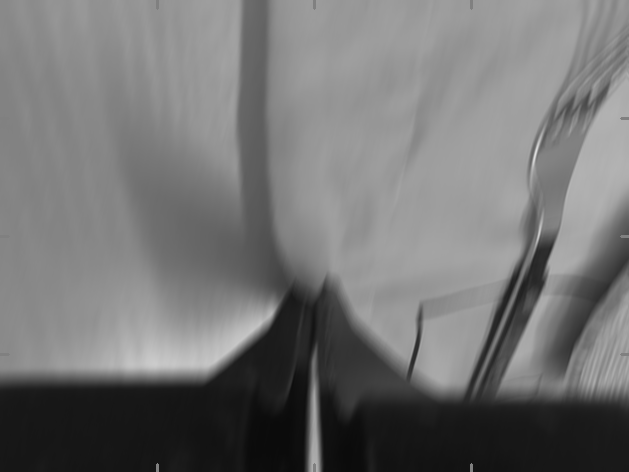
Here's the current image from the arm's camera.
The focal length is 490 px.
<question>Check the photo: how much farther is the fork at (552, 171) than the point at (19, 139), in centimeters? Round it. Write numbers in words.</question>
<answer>eight centimetres</answer>
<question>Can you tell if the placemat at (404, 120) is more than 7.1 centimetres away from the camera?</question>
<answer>yes</answer>
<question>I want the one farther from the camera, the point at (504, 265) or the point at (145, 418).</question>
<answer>the point at (504, 265)</answer>
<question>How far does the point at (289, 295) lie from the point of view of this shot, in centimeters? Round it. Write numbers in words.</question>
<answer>thirteen centimetres</answer>
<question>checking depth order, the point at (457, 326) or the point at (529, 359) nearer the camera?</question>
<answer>the point at (457, 326)</answer>
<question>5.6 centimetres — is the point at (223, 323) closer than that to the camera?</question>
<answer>no</answer>
